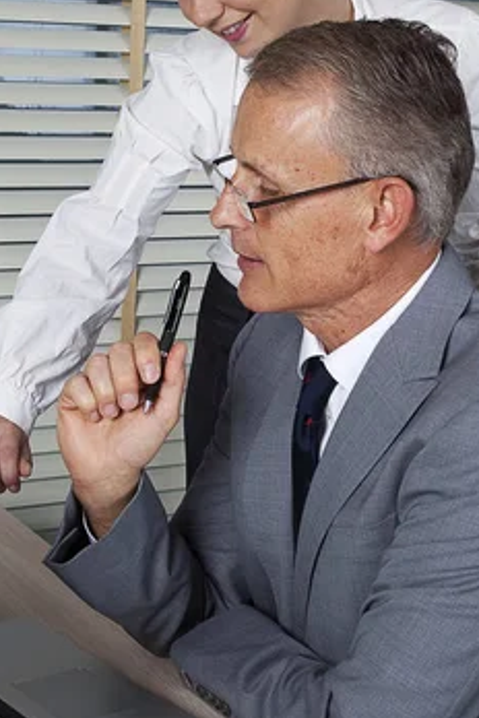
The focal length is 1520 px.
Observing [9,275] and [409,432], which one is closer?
[409,432]

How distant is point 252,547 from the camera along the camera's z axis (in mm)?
1613

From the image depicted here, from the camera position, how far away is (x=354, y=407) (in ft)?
4.90

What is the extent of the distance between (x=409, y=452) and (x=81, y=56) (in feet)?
5.86

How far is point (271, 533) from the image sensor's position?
1569 millimetres

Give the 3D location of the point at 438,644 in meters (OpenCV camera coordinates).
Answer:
(0.17, 0.24, 1.29)

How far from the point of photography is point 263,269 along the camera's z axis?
5.01ft

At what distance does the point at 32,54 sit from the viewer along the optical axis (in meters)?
2.96

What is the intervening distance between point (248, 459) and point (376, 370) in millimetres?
204

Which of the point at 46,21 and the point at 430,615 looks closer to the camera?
the point at 430,615

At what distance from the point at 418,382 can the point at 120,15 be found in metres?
1.72

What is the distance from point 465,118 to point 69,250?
2.65ft

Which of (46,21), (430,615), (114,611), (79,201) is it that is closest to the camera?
(430,615)

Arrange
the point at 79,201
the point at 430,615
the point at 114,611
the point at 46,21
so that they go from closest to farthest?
the point at 430,615
the point at 114,611
the point at 79,201
the point at 46,21

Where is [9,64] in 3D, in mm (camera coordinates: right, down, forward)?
(-436, -558, 2922)

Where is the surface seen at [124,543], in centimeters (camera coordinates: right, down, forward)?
(-12, 19, 155)

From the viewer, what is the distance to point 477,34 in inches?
86.2

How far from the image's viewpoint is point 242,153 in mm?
1511

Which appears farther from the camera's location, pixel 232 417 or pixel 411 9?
pixel 411 9

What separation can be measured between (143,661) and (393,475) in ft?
1.17

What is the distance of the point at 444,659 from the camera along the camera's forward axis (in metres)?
1.29

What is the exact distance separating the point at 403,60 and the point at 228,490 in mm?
528

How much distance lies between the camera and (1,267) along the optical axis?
2.97 metres
